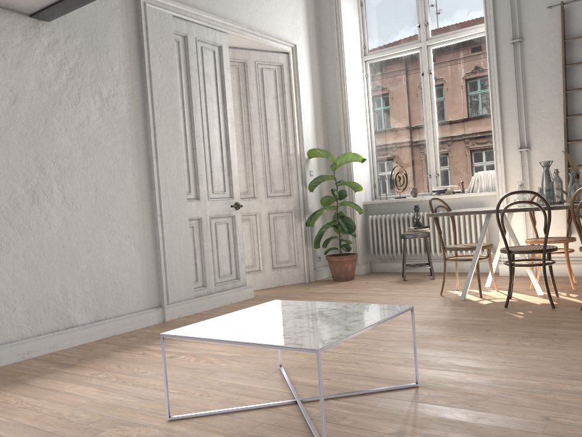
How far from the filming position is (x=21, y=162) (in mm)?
3938

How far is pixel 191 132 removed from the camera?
17.5 ft

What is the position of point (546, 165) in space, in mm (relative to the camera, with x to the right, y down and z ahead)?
(2247, -465, 4783)

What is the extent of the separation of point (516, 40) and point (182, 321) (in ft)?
14.6

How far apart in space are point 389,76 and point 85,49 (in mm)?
4133

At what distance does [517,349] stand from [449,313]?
1.13 m

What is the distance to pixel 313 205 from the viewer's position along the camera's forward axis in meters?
6.94

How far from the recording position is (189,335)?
2.38 metres

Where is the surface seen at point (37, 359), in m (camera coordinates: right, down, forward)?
(-1.76, 0.98, 3.85)

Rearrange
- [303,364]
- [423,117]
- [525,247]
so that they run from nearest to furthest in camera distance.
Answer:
1. [303,364]
2. [525,247]
3. [423,117]

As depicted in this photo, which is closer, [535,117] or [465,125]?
[535,117]

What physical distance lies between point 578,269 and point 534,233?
1.82 ft

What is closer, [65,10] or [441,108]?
[65,10]

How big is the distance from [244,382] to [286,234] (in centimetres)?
375

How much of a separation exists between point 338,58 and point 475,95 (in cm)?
179

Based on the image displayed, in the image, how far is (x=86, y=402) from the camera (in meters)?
2.83

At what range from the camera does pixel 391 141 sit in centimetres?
728

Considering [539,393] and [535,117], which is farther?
[535,117]

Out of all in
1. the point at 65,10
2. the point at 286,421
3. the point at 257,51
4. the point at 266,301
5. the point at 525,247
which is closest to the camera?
the point at 286,421

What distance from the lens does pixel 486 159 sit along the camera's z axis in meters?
6.57

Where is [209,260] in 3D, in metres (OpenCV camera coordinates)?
(-0.81, 0.41, 5.43)

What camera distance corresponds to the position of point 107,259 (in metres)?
4.47

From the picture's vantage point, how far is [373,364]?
3071mm
